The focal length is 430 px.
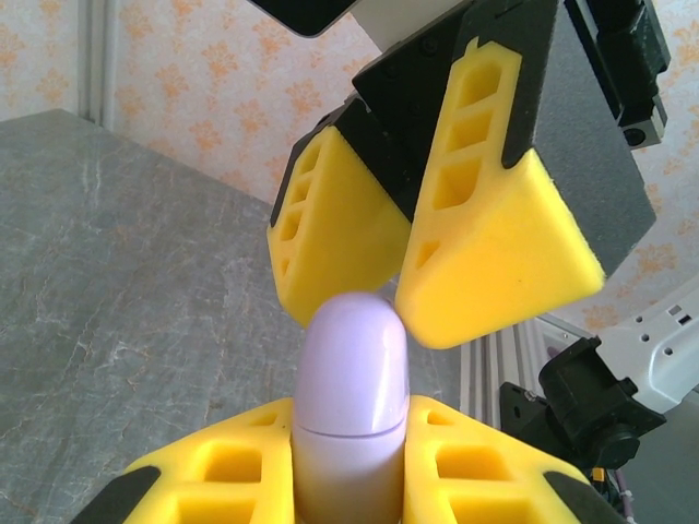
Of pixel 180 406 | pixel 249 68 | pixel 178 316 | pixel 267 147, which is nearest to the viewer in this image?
pixel 180 406

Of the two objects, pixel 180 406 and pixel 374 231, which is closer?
pixel 374 231

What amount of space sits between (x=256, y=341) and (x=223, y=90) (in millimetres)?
429

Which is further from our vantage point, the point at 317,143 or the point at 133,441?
the point at 133,441

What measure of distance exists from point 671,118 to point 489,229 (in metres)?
0.63

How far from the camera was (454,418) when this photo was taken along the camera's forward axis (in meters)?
0.08

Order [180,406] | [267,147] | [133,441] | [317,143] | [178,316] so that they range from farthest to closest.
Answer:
[267,147] > [178,316] > [180,406] > [133,441] > [317,143]

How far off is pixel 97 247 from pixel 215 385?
0.22 m

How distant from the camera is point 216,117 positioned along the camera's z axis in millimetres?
694

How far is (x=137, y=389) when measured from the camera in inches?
14.06

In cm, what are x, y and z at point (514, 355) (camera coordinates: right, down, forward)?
(23.5, 12.7, 58.9)

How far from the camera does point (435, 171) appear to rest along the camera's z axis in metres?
0.09

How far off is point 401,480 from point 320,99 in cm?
63.5

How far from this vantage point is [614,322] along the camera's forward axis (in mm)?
684

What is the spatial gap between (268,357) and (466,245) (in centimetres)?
38.2

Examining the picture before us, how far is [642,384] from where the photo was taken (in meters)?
0.33

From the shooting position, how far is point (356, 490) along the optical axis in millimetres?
67

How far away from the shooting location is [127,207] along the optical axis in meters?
0.54

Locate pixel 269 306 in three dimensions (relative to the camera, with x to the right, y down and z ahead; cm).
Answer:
(-8.6, 5.0, 49.4)

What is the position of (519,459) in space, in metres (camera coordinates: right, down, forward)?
(0.026, 0.030, 0.064)

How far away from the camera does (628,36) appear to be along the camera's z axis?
0.10 m

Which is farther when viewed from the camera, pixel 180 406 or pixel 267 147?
pixel 267 147
